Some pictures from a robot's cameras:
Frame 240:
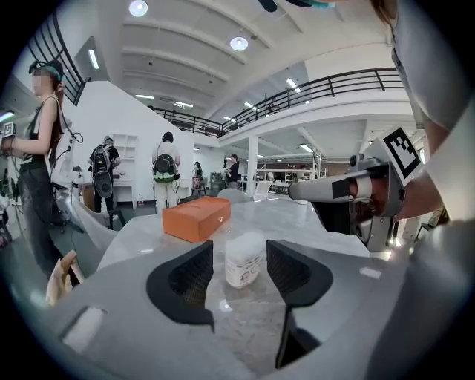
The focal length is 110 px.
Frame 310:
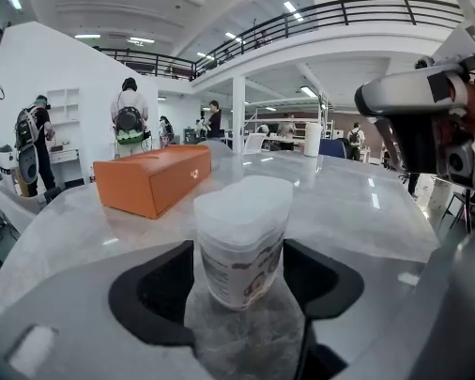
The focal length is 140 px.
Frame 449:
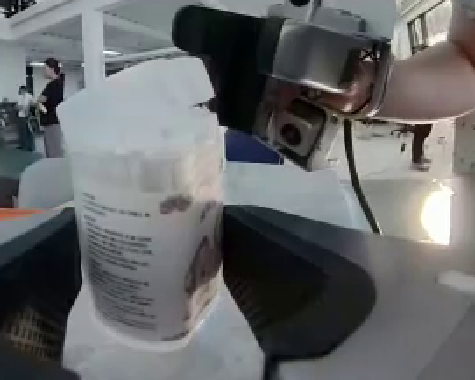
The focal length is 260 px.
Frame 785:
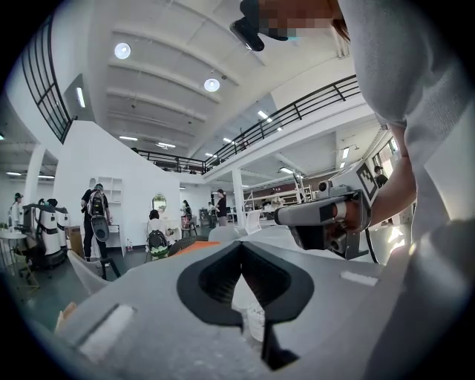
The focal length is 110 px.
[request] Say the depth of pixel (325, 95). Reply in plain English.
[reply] Looks like 2.03 meters.
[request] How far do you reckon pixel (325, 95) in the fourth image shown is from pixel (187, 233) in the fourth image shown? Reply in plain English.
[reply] About 5.64 meters.
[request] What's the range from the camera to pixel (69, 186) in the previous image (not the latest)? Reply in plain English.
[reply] Around 0.87 meters.
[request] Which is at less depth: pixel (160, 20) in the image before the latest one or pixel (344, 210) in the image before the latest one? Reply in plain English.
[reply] Pixel (344, 210) in the image before the latest one is closer to the camera.
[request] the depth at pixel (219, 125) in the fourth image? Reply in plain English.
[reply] Estimated at 5.09 meters.
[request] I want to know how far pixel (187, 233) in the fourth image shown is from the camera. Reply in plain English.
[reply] Roughly 3.22 meters.
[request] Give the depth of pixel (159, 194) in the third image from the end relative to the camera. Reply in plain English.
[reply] Roughly 0.19 meters from the viewpoint.
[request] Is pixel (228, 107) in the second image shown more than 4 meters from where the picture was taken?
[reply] Yes
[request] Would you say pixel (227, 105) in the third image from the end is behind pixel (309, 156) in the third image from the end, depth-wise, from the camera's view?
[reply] Yes
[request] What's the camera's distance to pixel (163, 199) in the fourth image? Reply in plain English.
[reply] It's roughly 2.95 meters from the lens.
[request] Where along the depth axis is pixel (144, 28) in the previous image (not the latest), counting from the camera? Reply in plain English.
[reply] Pixel (144, 28) in the previous image (not the latest) sits about 4.44 meters away.
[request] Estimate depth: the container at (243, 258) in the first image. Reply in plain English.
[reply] About 0.16 meters from the camera.
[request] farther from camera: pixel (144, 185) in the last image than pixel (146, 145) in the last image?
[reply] No
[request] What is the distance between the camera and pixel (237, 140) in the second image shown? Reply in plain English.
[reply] 3.52 meters.
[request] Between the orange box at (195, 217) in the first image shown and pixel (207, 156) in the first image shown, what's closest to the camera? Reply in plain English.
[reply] The nearer one is the orange box at (195, 217) in the first image shown.
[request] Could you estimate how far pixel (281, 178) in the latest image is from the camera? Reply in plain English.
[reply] That's 3.01 meters.
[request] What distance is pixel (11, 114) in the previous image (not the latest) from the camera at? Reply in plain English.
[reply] About 4.33 meters from the camera.
